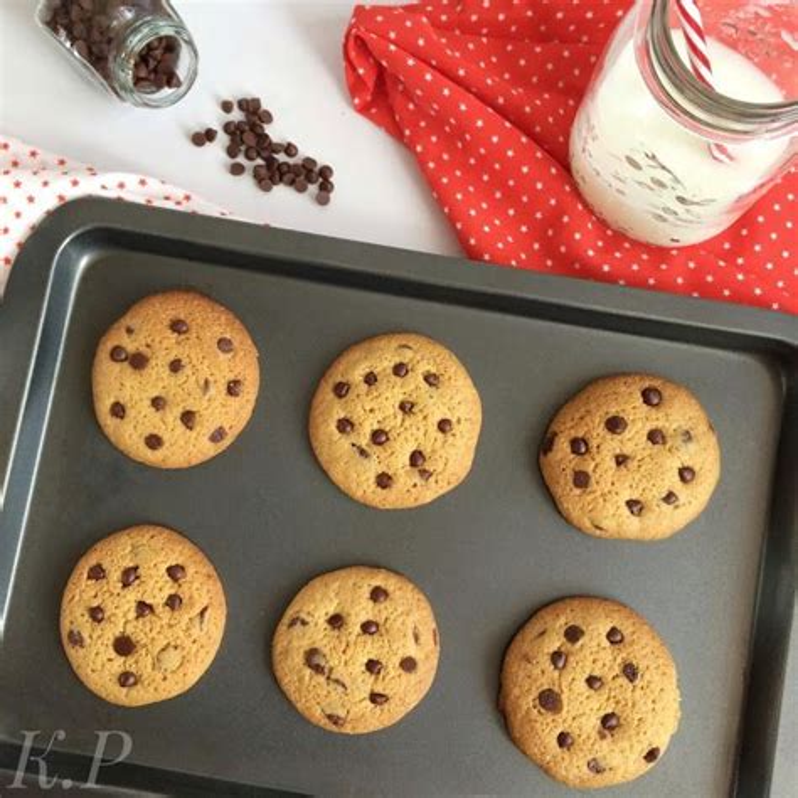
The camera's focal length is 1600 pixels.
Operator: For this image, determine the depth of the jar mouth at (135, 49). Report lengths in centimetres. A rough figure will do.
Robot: 65 centimetres
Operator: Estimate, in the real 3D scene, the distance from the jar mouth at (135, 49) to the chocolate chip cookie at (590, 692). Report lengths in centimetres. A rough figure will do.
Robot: 32 centimetres
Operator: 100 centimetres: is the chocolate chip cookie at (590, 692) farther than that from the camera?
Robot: no
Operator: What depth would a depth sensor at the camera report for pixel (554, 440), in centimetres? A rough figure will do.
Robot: 65 centimetres
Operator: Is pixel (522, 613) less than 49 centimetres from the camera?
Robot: no
